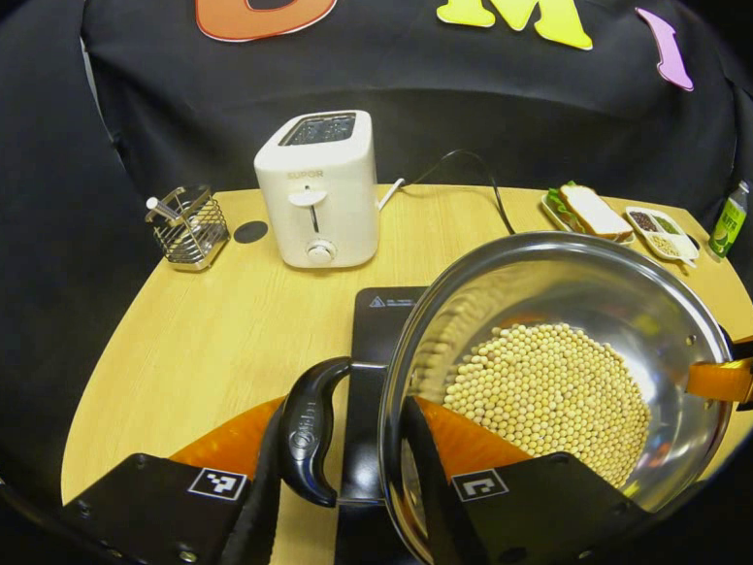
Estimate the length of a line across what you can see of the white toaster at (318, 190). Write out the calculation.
Actual size ≈ 11.1 cm
Endpoints: (263, 196), (375, 185)
Size in pixels = √((375 - 263)² + (196 - 185)²) = 113 px
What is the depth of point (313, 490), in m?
0.084
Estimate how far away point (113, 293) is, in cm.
51.3
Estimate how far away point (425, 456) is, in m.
0.082
